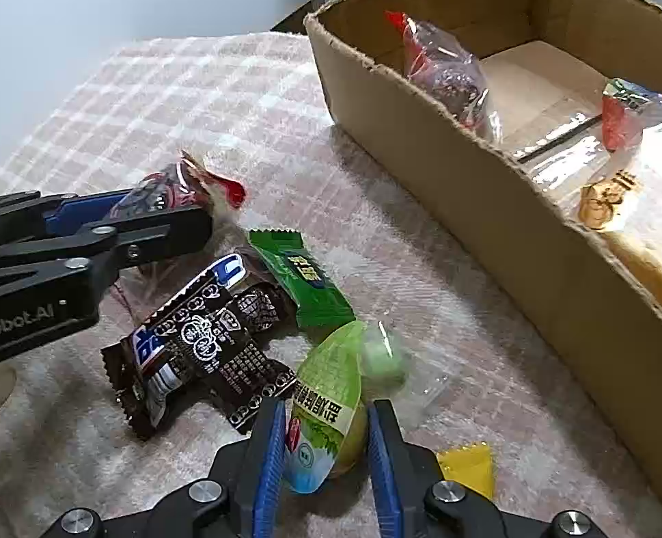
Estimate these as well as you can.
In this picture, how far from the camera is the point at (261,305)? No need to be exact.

~143 millimetres

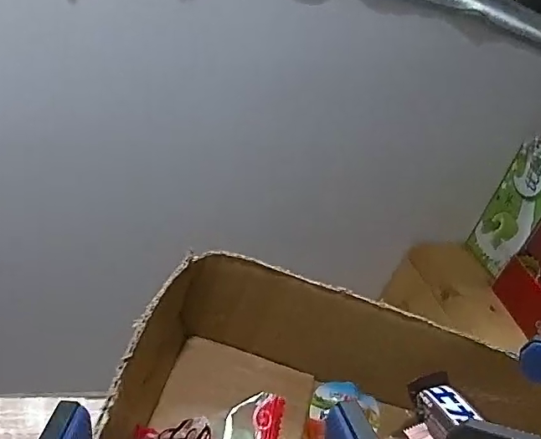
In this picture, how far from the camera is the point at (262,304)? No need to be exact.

~276 millimetres

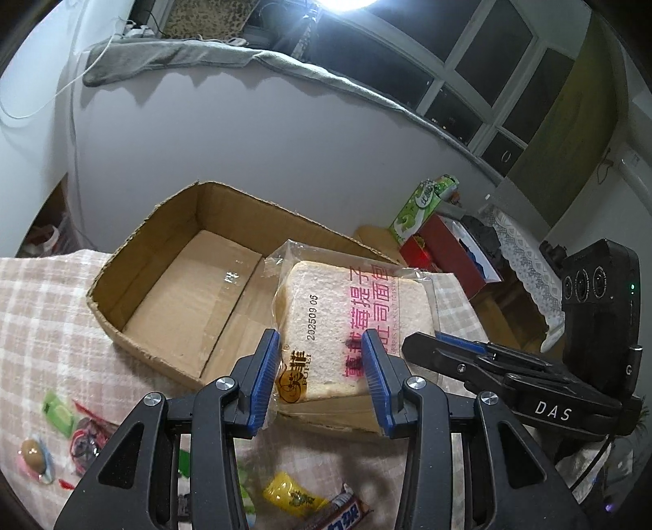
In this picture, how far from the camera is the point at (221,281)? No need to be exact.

~226 millimetres

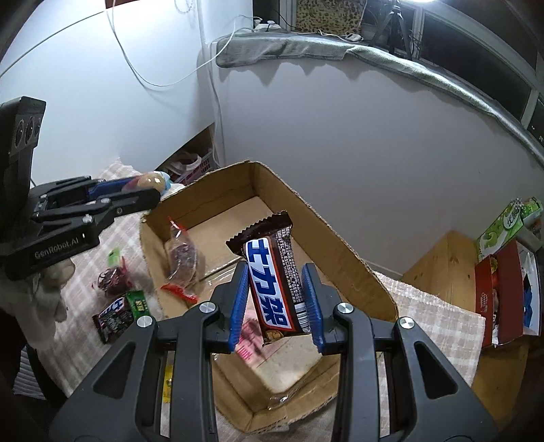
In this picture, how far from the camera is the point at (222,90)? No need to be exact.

~614 millimetres

